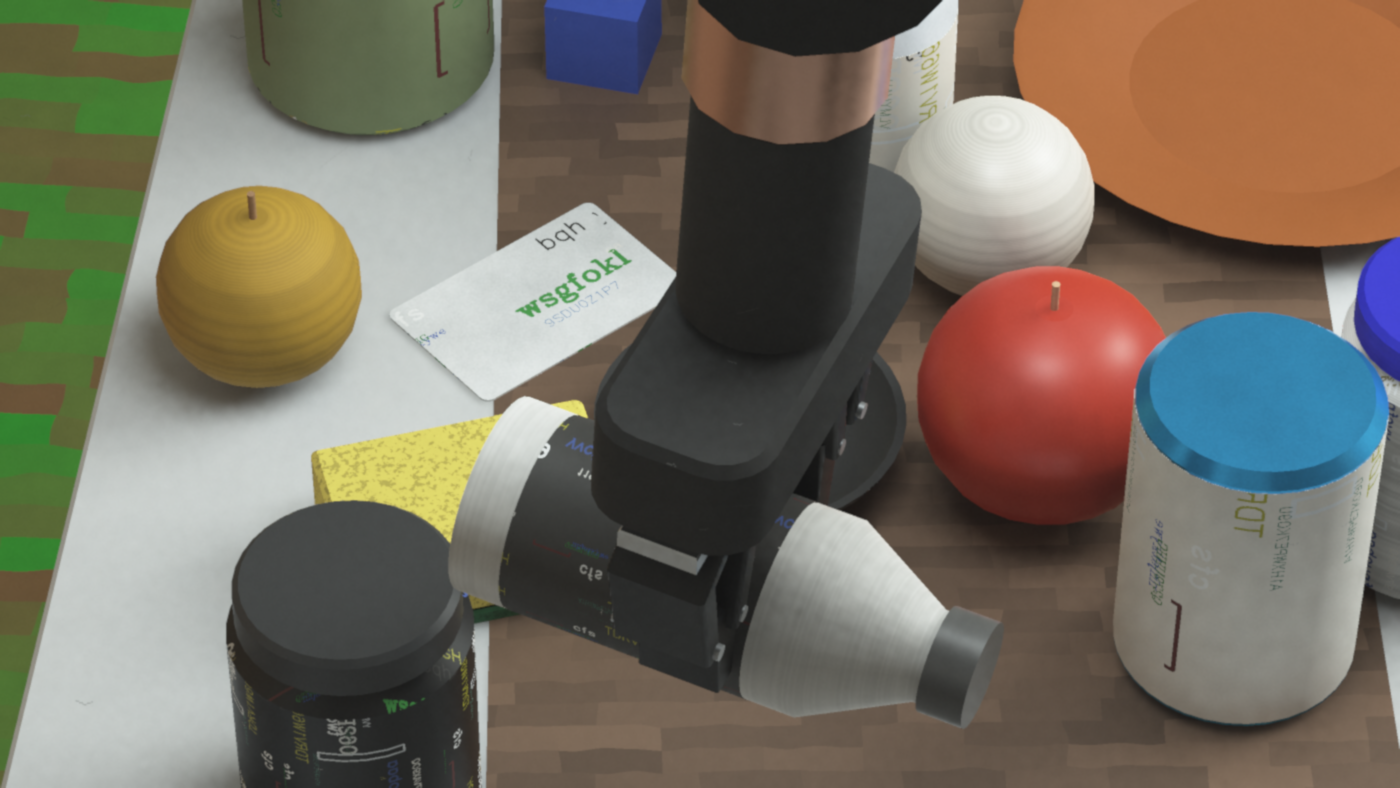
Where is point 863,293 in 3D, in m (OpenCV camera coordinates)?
(0.041, -0.025, 1.203)

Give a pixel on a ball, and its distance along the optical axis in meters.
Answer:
(996, 191), 1.524 meters

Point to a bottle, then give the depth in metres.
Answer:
(801, 600), 1.244 metres

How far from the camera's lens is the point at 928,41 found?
1546mm

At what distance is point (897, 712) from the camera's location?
4.739ft

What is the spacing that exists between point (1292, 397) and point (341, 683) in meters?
0.290

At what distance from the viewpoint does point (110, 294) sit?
110.89 inches

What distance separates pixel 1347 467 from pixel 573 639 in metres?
0.251

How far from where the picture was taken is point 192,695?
1.449m

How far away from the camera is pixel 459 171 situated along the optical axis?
1617 millimetres

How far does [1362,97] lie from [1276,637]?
29.4 centimetres

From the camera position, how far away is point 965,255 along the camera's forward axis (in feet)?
5.029

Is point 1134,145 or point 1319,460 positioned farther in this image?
point 1134,145

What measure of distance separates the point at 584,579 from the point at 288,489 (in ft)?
0.886

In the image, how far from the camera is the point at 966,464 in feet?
4.807

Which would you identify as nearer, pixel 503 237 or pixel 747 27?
pixel 747 27

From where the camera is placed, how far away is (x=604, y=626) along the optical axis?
4.156 feet

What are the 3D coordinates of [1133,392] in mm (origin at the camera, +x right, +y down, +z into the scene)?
(132, 0, 1454)

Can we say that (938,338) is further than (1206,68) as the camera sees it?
No
